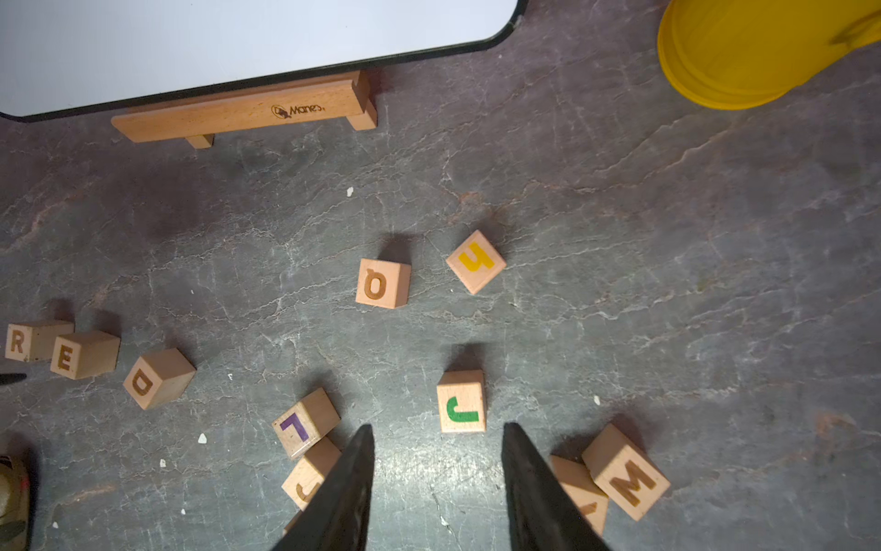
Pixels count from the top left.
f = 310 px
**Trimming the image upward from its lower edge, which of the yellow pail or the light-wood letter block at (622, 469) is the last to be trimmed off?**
the yellow pail

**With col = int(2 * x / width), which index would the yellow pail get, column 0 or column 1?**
column 1

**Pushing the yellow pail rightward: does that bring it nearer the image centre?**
no

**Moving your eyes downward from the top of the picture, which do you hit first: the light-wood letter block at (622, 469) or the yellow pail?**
the yellow pail

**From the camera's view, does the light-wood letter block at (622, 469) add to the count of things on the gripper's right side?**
yes

